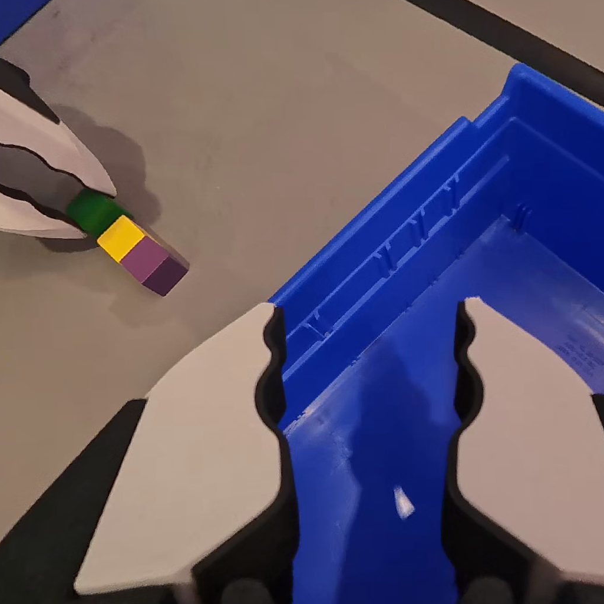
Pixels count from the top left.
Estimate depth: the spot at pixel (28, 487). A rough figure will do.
Close to 33cm.
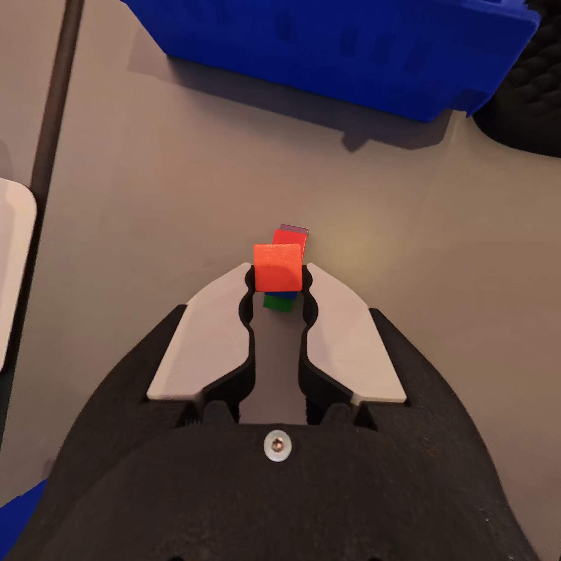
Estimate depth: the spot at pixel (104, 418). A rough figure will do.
Close to 6cm.
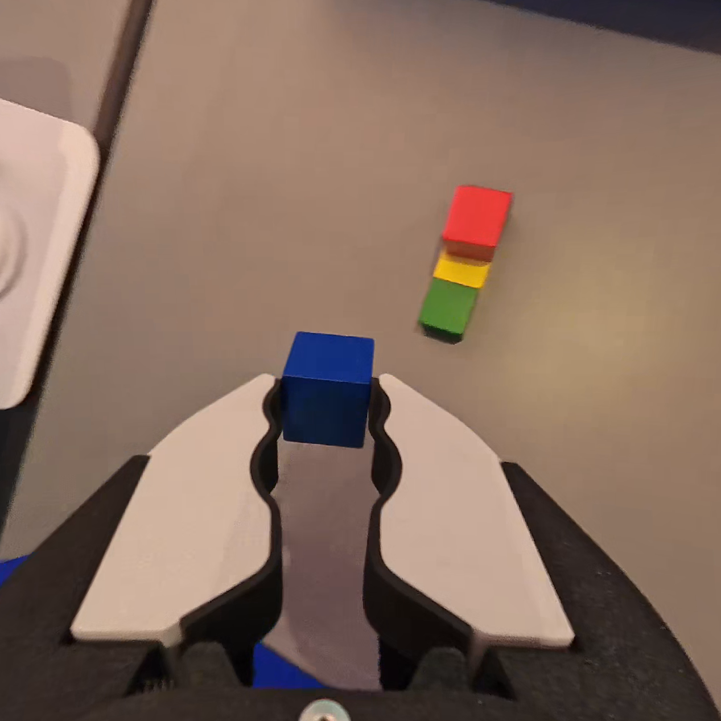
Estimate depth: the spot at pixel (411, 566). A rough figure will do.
Close to 7cm.
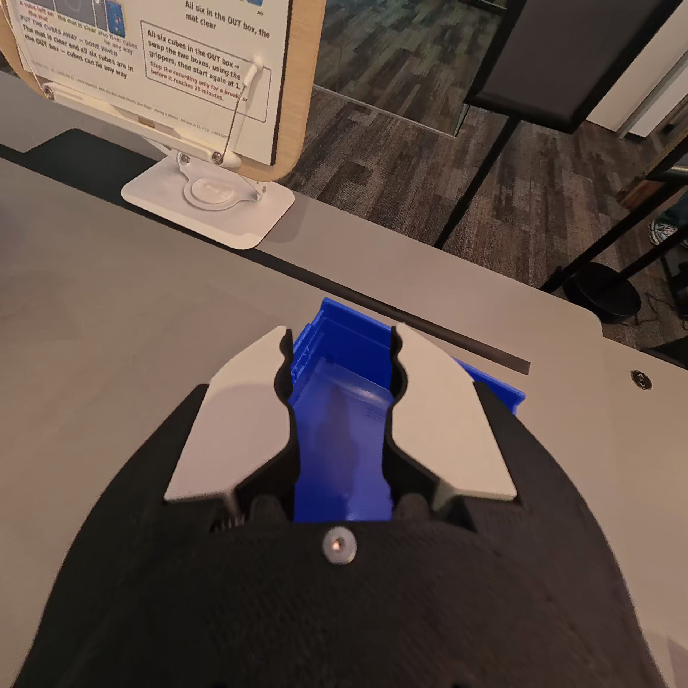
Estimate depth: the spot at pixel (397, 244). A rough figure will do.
Close to 49cm.
